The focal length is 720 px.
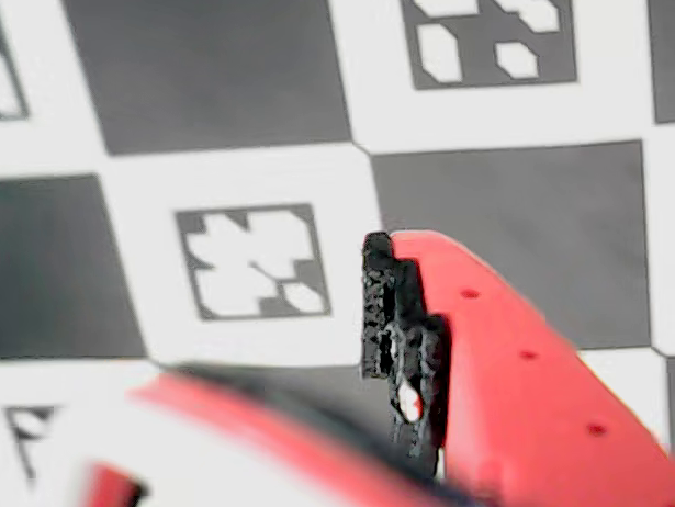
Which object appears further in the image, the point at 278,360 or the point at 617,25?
the point at 278,360

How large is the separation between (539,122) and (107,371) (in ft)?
0.551

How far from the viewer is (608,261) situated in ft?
0.651

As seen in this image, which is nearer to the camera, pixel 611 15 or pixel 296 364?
pixel 611 15

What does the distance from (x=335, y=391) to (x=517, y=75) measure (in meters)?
0.118

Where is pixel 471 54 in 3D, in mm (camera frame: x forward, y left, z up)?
(178, -33, 50)

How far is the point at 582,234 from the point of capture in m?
0.196

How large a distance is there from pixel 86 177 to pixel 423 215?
0.333 feet

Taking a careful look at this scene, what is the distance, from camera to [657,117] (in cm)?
17.6

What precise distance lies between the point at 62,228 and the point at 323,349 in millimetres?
91

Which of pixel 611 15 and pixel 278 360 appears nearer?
pixel 611 15

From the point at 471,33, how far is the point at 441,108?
0.021 metres

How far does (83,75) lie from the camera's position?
19.9cm

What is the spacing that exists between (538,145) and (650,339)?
0.234ft

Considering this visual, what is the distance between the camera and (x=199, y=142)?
20.3 cm

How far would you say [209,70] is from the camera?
19.2cm

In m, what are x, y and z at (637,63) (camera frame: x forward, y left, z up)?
(0.171, -0.074, 0.047)

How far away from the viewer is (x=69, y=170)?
215 millimetres

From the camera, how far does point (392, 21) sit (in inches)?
6.98

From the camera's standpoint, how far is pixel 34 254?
0.763ft

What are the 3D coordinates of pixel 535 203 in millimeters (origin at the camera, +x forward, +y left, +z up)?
(194, -54, 14)
